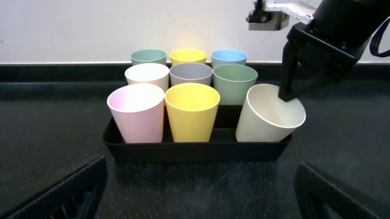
The cream cup @ (262, 122) has a width of 7.8 centimetres.
Relative to the camera, the cream cup @ (262, 122) sits at a depth of 24.4 centimetres.
